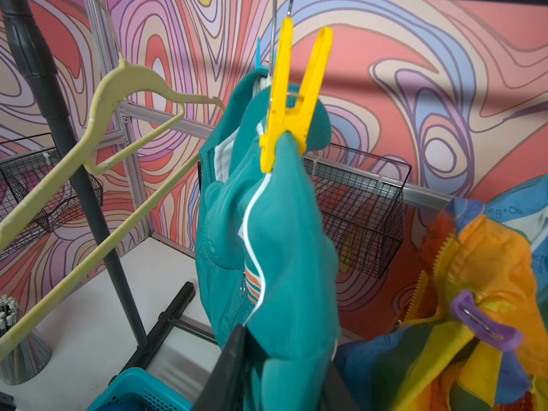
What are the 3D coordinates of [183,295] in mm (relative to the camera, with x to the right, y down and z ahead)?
(-270, 249, 682)

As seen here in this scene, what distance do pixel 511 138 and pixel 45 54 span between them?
2.107 feet

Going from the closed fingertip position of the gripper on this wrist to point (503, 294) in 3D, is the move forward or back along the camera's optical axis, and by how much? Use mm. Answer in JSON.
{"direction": "forward", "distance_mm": 35}

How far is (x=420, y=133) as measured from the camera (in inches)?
16.71

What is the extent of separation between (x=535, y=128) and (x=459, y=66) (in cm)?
14.3

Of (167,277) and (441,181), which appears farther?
(167,277)

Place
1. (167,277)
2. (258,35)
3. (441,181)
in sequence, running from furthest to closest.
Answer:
(167,277)
(258,35)
(441,181)

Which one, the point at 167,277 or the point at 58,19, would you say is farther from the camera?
the point at 167,277

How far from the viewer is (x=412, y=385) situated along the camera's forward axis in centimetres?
14.4

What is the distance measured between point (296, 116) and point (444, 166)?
0.461m

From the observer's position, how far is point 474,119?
1.254 ft

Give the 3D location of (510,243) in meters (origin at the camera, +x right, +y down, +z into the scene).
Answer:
(0.132, 0.020, 0.130)

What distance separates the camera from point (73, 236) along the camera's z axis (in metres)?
0.683

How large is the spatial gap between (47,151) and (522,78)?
93.9 cm

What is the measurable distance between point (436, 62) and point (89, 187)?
56.4 cm

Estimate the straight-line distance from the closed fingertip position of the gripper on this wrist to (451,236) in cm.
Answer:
13.6

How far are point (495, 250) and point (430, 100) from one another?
0.357 metres

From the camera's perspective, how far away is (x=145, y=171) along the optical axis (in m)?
0.798

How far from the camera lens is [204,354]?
591mm

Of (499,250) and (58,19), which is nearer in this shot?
(499,250)

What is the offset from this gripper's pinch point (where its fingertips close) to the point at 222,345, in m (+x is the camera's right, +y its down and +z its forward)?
(-0.032, 0.032, 0.050)

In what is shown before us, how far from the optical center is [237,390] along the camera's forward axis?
69mm

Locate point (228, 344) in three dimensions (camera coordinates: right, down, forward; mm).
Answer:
(-16, 45, 80)

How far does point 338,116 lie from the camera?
1.556 feet

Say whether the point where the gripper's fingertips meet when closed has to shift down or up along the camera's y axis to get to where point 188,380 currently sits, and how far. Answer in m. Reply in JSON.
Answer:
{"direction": "down", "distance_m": 0.336}

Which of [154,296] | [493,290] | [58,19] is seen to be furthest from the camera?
[154,296]

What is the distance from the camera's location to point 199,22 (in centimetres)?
50.7
